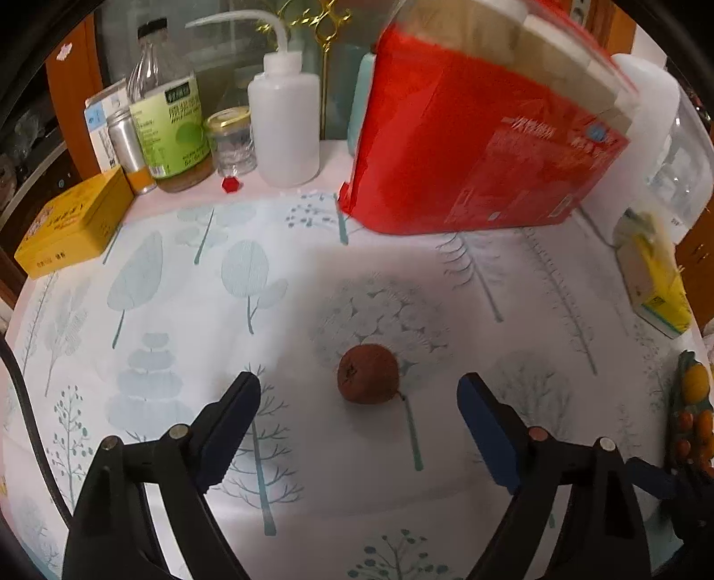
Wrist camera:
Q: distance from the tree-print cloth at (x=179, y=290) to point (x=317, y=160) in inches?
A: 6.7 in
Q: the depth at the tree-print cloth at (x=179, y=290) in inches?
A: 6.7 in
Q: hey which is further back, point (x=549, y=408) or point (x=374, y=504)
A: point (x=549, y=408)
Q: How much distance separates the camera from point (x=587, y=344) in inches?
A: 6.7 in
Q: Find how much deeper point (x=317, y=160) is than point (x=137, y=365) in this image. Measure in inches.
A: 3.9 in
